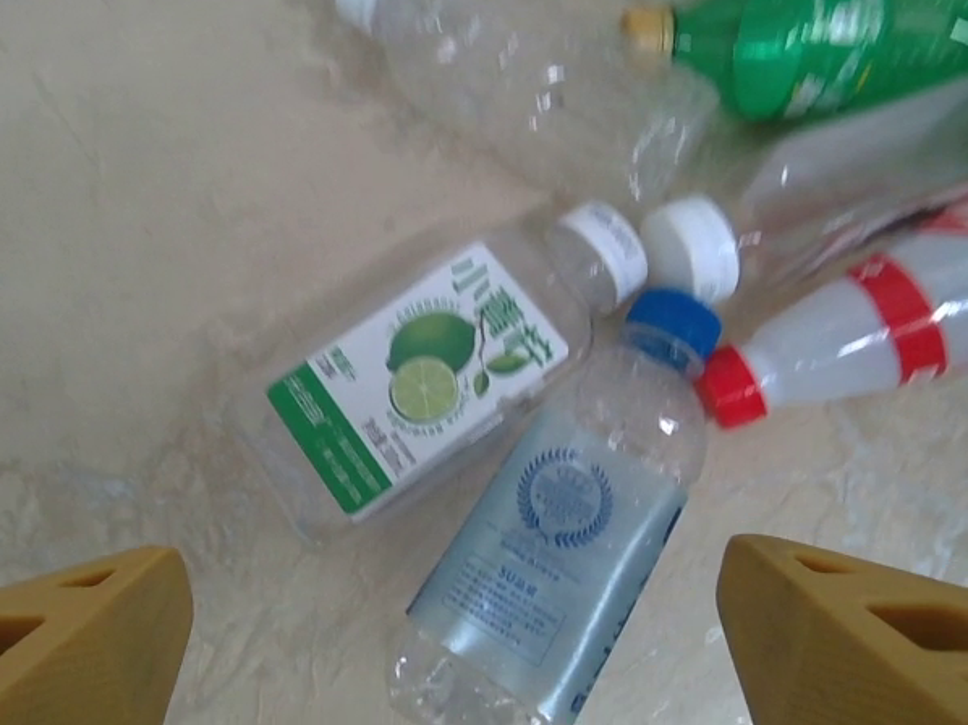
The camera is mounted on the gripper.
In this photo, which edge of the Calamansi bottle at (462, 342) faces toward the crushed green bottle at (803, 38): right or left?
right
When the wrist drifts right in the image from above the crushed green bottle at (803, 38), is it going toward or away from the Calamansi bottle at (462, 342)?
away from
